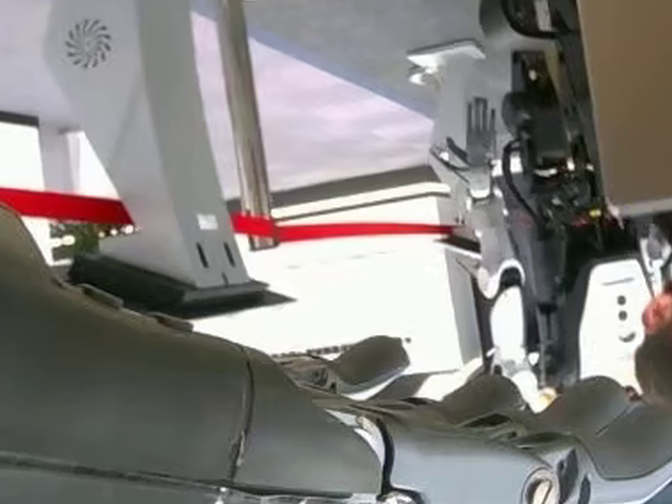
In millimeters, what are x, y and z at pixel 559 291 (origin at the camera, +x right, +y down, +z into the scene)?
(617, 112, 2052)

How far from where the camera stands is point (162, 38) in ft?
4.979

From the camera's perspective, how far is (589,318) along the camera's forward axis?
195.4 cm

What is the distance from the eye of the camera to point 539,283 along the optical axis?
79.64 inches

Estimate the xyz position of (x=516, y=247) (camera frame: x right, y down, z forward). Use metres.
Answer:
(0.487, -0.011, 2.013)

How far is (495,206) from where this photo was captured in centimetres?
205.8

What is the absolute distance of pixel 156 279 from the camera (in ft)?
4.560

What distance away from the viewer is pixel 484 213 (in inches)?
81.05

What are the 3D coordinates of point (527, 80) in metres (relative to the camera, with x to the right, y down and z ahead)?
(0.562, -0.504, 2.169)

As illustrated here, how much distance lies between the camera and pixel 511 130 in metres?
2.089

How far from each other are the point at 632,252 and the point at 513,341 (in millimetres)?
408

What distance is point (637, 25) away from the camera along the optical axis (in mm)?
294

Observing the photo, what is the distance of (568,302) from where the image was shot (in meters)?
2.017
